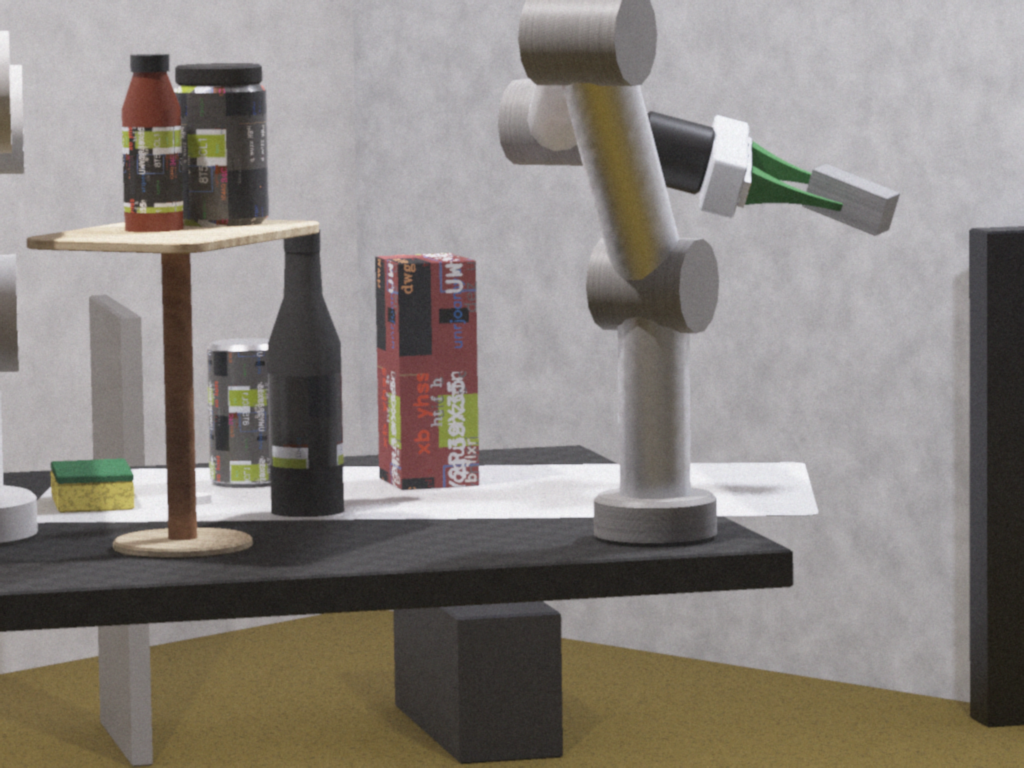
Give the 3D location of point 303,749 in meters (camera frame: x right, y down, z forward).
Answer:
(-0.337, 0.591, 6.604)

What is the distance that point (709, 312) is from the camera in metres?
3.154

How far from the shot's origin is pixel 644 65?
3032 mm

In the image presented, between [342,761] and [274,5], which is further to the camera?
[274,5]

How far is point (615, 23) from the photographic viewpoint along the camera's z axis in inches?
117.57

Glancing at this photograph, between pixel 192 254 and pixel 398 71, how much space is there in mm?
544

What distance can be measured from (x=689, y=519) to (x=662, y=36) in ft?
13.709

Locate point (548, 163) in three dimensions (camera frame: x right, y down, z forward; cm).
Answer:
(3.1, -18.7, 346.7)

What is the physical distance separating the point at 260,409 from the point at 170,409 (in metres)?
0.331

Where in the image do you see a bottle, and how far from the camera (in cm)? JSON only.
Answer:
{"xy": [151, 148], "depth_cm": 310.3}

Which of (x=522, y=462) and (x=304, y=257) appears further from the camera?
(x=522, y=462)

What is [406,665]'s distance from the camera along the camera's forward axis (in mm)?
6833

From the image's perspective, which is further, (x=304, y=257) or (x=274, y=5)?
(x=274, y=5)

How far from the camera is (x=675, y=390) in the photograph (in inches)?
123.64

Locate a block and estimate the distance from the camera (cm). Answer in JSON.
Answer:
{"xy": [855, 199], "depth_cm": 346.1}

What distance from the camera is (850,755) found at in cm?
649.7

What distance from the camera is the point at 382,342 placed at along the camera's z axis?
3.487 m

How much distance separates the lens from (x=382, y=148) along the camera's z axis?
7.772 m

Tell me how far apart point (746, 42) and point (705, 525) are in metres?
4.037
